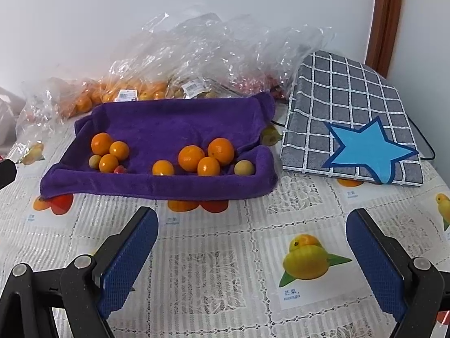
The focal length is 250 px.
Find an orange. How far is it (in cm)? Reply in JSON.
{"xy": [189, 156], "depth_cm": 34.9}
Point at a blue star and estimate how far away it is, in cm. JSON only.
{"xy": [366, 147], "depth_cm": 37.7}
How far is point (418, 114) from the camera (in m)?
0.514
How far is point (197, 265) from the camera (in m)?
0.251
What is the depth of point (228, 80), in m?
0.517
